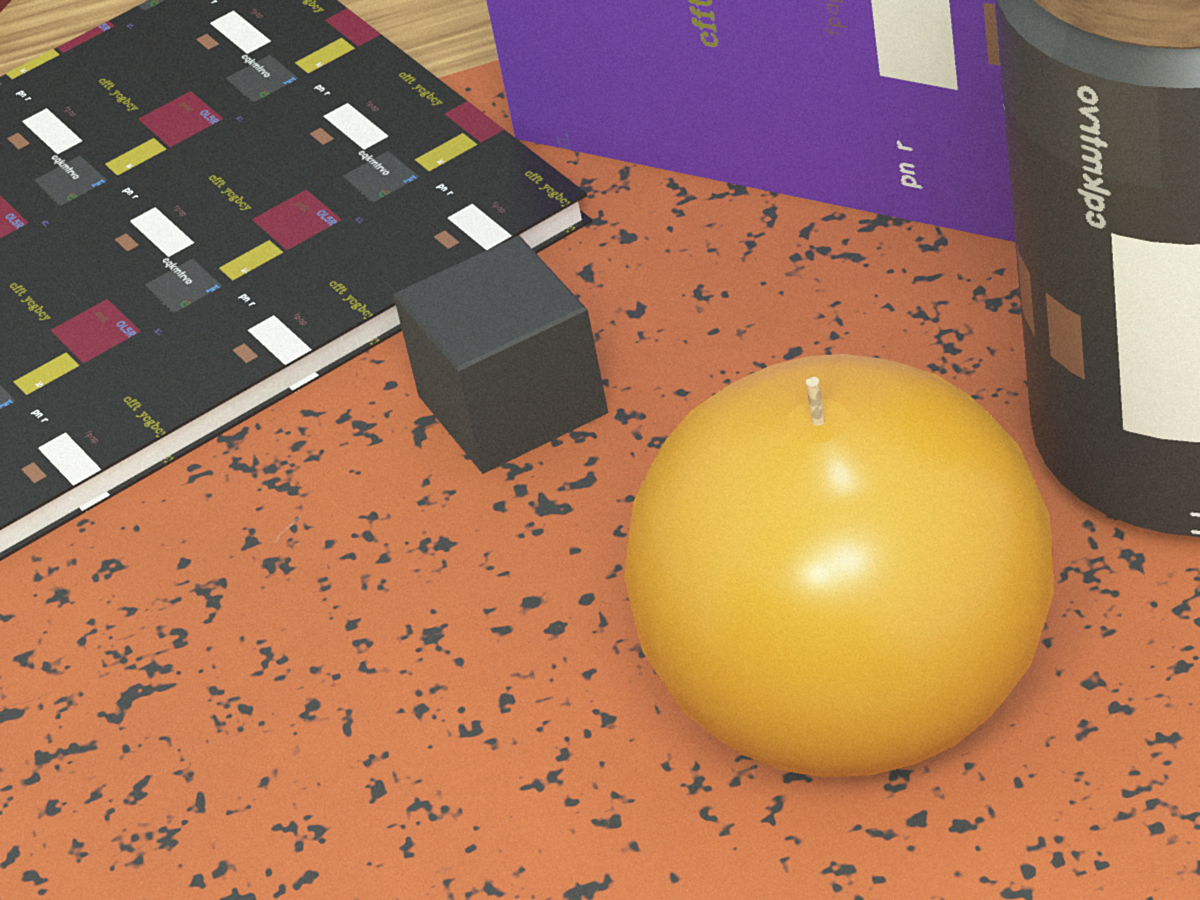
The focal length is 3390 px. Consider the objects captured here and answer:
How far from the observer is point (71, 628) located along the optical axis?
743mm

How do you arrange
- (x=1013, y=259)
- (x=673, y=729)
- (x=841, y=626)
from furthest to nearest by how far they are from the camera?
1. (x=1013, y=259)
2. (x=673, y=729)
3. (x=841, y=626)

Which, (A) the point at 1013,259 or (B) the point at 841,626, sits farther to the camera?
(A) the point at 1013,259

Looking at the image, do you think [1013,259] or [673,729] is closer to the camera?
[673,729]

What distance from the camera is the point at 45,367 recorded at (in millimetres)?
795

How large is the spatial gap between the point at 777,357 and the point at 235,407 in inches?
4.94

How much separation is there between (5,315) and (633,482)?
167mm

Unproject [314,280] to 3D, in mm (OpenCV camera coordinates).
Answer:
(-68, -40, 804)

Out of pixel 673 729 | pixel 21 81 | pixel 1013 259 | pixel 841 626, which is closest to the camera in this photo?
pixel 841 626

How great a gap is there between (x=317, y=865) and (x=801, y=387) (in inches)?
5.47

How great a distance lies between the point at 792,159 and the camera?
805 mm

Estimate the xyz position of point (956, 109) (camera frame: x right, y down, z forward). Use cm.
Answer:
(8.1, -7.7, 76.9)

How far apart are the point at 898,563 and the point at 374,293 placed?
21.0 centimetres

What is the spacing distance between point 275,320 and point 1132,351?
0.219m

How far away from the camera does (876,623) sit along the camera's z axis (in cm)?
62.7

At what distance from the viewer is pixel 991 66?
2.479ft

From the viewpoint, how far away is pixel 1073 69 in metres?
0.634

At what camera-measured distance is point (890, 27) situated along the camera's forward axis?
2.500 feet

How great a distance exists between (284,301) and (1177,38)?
0.257 meters

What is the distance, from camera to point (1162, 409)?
68.2 cm

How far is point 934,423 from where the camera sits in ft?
2.109

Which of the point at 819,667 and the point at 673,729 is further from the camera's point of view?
the point at 673,729

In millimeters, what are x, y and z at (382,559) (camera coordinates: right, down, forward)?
(-48, 24, 744)
